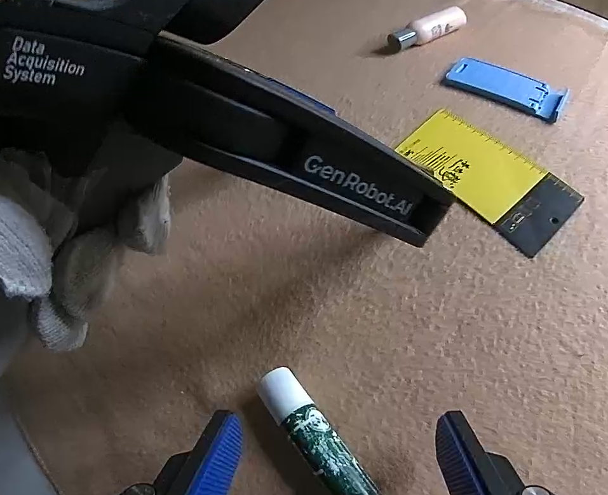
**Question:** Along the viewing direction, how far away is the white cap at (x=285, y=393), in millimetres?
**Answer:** 133

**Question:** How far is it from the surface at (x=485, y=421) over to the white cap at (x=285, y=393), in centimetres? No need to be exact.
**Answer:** 7

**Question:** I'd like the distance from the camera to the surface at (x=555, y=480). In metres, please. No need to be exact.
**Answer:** 0.10

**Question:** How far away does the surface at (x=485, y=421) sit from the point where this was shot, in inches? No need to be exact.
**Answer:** 5

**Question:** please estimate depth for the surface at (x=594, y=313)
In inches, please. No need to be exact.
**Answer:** 5

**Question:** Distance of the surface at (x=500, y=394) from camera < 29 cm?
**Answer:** Yes

